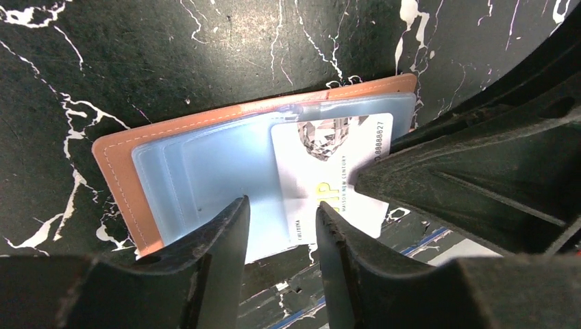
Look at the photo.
Only counting the approach direction, the pale card @ (322, 164) is forward of the fingertip plane by 0.7 centimeters.
Measured sideways from the fingers, the position of the pale card @ (322, 164) is 2.0 centimeters to the right.
